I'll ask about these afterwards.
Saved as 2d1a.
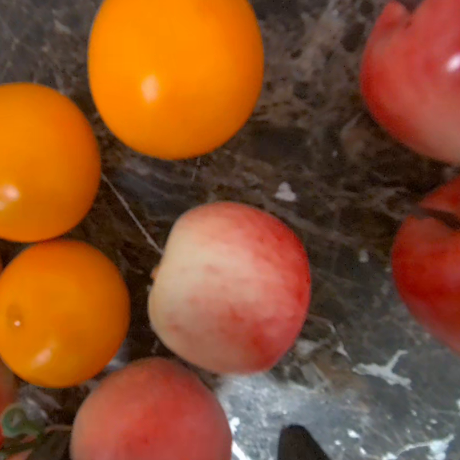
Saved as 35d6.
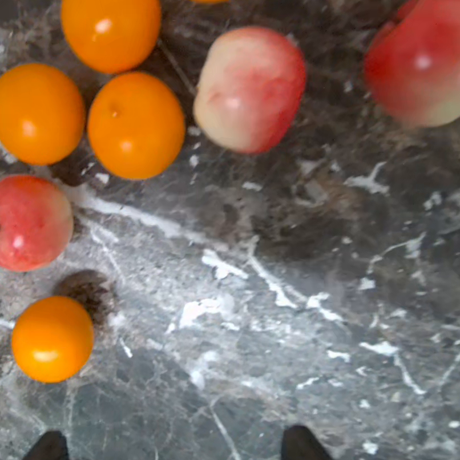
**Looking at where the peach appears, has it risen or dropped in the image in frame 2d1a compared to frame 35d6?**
Dropped

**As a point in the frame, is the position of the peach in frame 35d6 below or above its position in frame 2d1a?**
Above

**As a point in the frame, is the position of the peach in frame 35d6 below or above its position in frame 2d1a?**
Above

